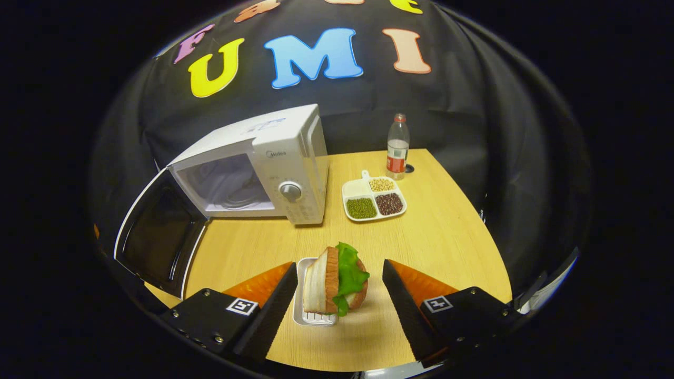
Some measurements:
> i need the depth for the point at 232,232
around 41.3 cm
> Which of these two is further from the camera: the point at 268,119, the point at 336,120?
the point at 336,120
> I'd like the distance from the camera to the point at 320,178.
around 40.4 cm
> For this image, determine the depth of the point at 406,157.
around 44.8 cm
